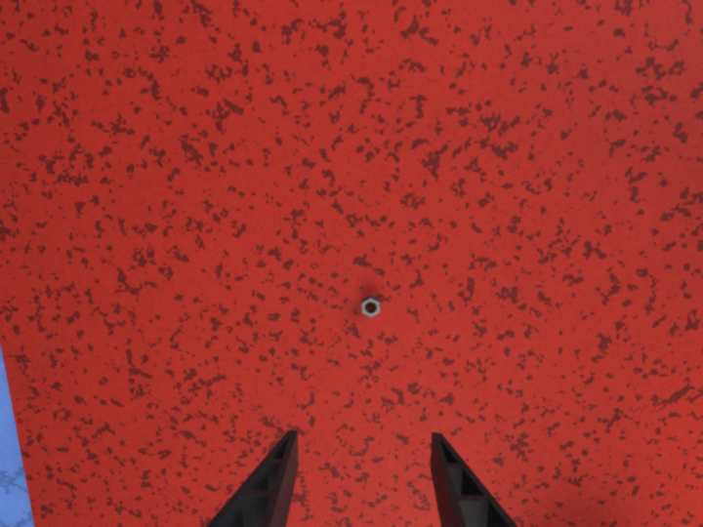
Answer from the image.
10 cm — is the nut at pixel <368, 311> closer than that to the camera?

No

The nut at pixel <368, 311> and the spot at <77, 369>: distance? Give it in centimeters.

About 18.0 cm

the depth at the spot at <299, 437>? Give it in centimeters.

About 27.4 cm

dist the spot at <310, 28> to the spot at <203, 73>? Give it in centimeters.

About 5.8 cm

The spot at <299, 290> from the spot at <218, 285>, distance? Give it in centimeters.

About 4.6 cm

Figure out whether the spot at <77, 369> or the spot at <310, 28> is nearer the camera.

The spot at <310, 28>

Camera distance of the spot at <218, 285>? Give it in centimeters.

About 25.2 cm

